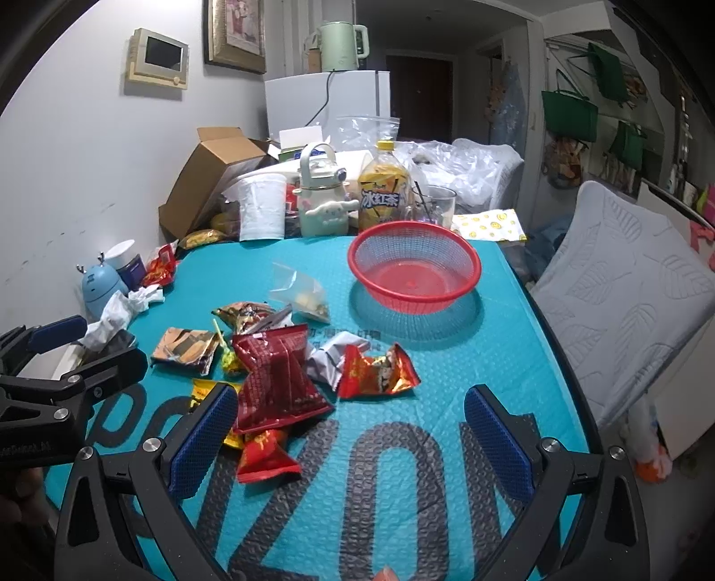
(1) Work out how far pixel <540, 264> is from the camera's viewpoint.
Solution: Estimated at 143.5 centimeters.
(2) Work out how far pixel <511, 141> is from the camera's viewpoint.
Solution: Estimated at 158.5 centimeters.
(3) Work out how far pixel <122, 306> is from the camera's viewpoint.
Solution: Estimated at 34.1 centimeters.
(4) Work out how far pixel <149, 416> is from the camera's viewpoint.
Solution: Estimated at 23.2 centimeters.
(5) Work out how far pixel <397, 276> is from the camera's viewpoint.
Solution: Estimated at 41.1 centimeters.
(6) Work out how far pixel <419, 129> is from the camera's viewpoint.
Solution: Estimated at 316.7 centimeters.
